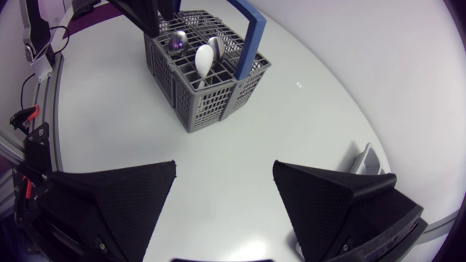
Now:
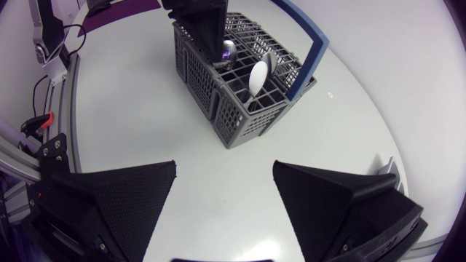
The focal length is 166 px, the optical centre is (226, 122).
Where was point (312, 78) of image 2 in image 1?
[264, 61]
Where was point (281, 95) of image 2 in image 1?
[229, 75]
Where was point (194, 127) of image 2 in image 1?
[160, 115]
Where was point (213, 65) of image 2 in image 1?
[169, 53]
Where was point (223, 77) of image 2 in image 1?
[176, 63]
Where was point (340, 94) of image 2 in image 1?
[310, 84]
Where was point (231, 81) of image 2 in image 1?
[184, 66]
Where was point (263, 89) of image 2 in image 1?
[211, 70]
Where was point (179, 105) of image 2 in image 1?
[147, 95]
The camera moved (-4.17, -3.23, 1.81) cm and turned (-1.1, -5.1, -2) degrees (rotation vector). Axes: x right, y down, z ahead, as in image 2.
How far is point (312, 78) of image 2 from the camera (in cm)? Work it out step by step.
Same point in image 1: (264, 61)
Lens distortion: too large to triangulate
Depth ≈ 22.7 cm
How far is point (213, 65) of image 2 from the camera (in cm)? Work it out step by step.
Same point in image 1: (169, 53)
Lens distortion: too large to triangulate
Depth ≈ 19.5 cm
